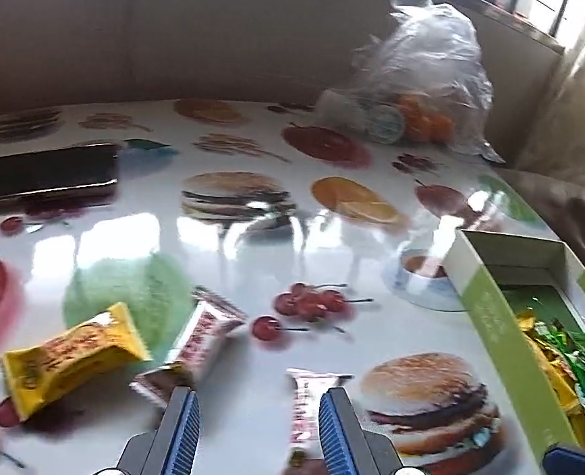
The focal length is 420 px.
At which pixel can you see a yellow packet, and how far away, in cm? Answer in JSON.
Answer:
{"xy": [73, 359], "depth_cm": 17.2}

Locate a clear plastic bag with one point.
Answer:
(427, 73)

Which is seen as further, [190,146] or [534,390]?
[190,146]

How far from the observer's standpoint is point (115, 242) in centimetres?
26.7

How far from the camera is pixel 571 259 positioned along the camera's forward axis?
1.099 feet

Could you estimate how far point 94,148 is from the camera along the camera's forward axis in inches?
13.38

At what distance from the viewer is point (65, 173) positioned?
30.5 centimetres

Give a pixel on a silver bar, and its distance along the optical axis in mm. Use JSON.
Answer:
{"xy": [194, 346], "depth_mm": 195}

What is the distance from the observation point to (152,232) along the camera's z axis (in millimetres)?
282

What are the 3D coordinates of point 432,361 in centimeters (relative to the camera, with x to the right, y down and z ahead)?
(9.1, 7.6, 24.5)

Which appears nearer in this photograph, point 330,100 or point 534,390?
point 534,390

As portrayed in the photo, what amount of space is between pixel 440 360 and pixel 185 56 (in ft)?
1.46

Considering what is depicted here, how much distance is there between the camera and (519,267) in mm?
348

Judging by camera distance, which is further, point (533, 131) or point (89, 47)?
point (533, 131)

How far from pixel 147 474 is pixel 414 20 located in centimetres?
48.3

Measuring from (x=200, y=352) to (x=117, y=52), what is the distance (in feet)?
1.36

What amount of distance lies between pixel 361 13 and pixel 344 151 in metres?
0.23

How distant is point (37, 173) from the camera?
0.981 feet

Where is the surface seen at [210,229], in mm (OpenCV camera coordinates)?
(-59, -6, 297)

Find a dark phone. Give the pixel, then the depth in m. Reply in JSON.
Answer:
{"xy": [29, 181], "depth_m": 0.289}

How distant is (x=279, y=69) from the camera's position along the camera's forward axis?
20.79 inches

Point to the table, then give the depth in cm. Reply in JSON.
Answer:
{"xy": [137, 248], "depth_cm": 26.6}

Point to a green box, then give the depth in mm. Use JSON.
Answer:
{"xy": [505, 339], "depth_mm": 245}
